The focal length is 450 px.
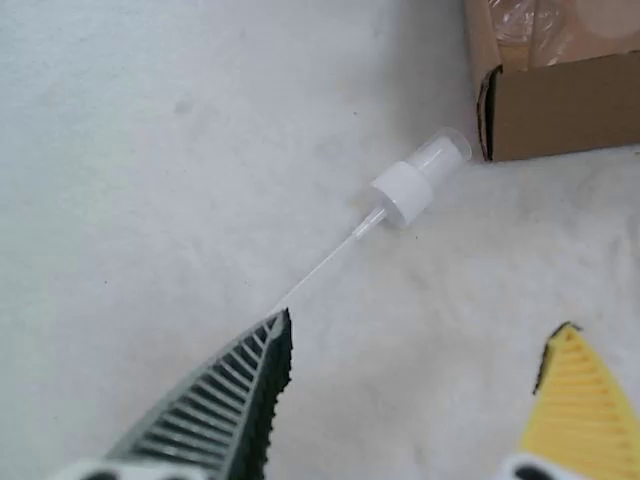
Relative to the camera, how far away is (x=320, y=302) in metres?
0.186

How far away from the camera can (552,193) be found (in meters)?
0.181

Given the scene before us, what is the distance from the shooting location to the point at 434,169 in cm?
19.7

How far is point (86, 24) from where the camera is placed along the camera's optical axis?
32.8cm

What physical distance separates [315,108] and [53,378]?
178 mm

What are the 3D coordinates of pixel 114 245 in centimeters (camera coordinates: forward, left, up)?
(22.8, 10.4, -0.3)

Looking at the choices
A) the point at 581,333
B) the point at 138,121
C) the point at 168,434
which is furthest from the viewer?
the point at 138,121

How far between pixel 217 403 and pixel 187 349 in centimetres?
11.2

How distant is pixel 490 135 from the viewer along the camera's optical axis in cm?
18.3

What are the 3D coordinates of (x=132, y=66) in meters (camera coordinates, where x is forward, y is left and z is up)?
(0.291, 0.121, 0.112)

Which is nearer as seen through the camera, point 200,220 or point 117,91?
point 200,220

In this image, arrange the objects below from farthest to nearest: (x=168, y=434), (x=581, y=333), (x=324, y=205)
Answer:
(x=324, y=205), (x=581, y=333), (x=168, y=434)

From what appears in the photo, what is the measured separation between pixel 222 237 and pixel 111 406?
85mm

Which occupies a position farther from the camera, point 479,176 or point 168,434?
point 479,176

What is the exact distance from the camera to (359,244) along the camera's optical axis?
193 millimetres

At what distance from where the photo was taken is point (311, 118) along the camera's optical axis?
0.759ft

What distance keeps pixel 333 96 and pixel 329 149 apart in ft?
0.112

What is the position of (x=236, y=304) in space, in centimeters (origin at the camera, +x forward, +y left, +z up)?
(19.5, 3.7, -2.8)

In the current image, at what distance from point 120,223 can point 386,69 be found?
158mm

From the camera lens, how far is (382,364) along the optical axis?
6.65 inches

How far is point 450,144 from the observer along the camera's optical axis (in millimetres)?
201

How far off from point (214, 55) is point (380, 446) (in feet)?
0.767

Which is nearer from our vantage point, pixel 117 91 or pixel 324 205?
pixel 324 205
